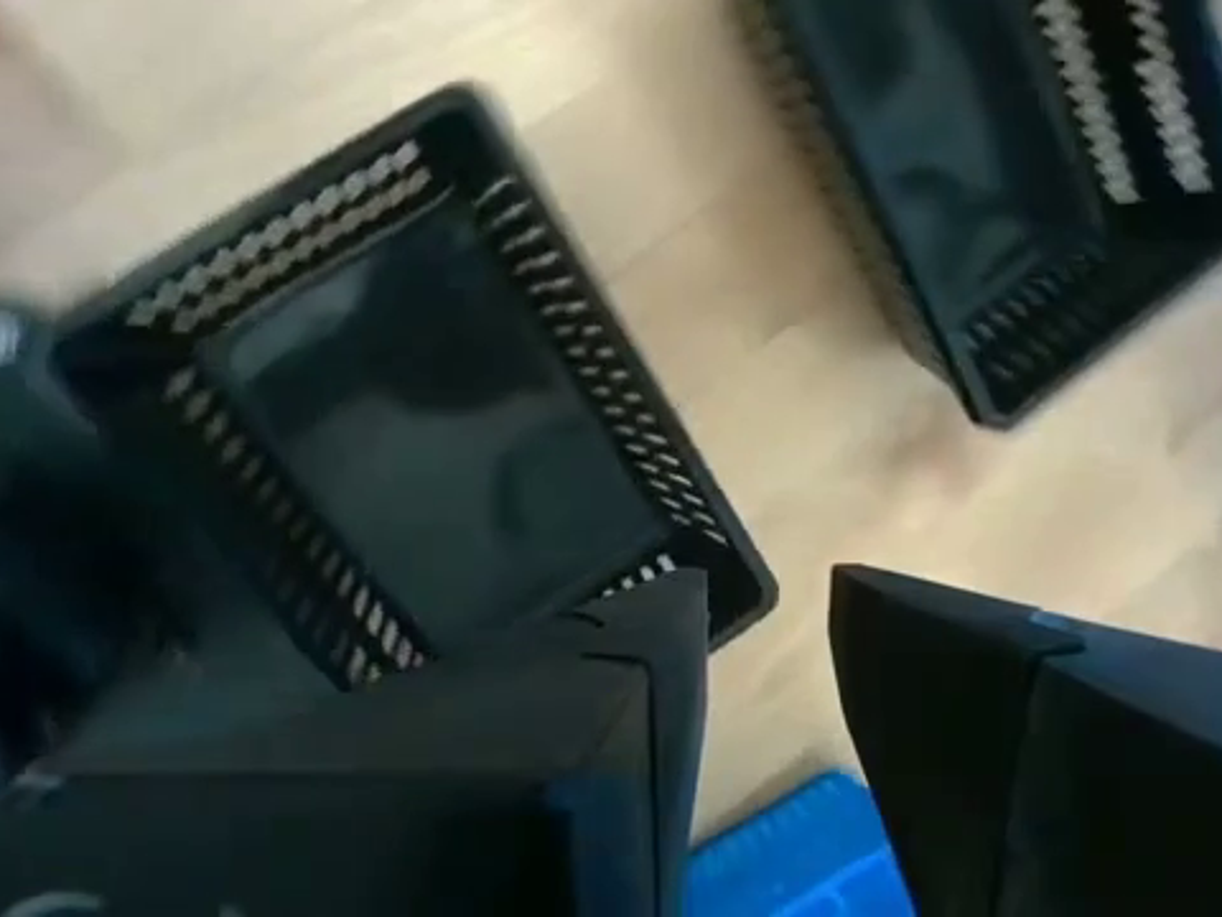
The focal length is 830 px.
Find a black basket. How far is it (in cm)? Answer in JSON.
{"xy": [367, 495], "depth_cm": 25.0}
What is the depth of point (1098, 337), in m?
0.26
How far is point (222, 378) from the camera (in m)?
0.23
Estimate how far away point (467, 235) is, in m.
0.24
